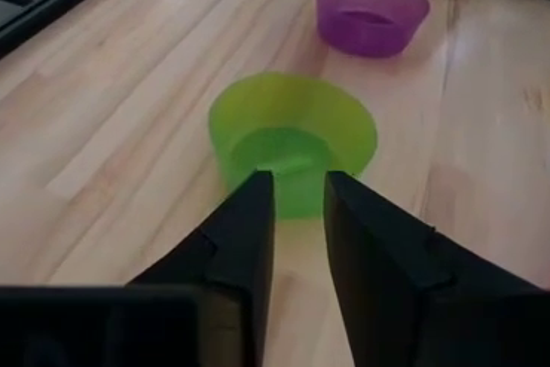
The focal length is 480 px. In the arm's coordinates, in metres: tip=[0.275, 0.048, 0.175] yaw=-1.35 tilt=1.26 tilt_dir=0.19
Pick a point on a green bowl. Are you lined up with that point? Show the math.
Green bowl: at (292, 127)
Where the gripper would land, going straight down: below the image
Error right in the image ≈ 0.031 m
Error up in the image ≈ 0.235 m
Image right, in the arm's axes = (cos(yaw), sin(yaw)) = (cos(-1.35), sin(-1.35)) = (0.219, -0.976)
Image up, in the arm's axes = (-sin(yaw), cos(yaw)) = (0.976, 0.219)
Move = error right × image right + error up × image up = 0.031 × (0.219, -0.976) + 0.235 × (0.976, 0.219) = (0.236, 0.021) m
Target = tip + move = (0.275, 0.048) + (0.236, 0.021) = (0.511, 0.069) m
Distance to move = √(0.236² + 0.021²) = 0.237 m
Lined up (within 0.02 m)? 0.237 ≥ 0.02, so no
